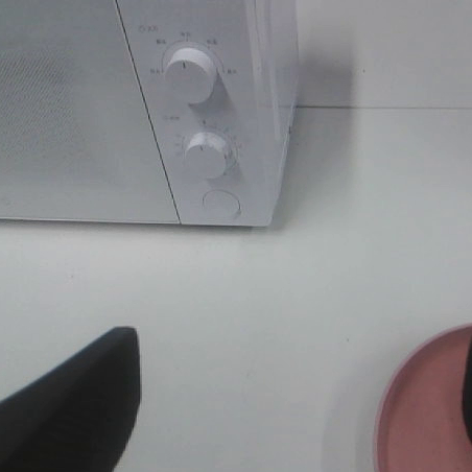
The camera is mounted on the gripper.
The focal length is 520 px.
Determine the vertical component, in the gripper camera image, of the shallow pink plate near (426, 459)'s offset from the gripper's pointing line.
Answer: Down 20.6cm.
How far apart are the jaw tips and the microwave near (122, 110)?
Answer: 37.1cm.
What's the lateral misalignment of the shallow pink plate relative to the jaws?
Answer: Right 8.6cm.
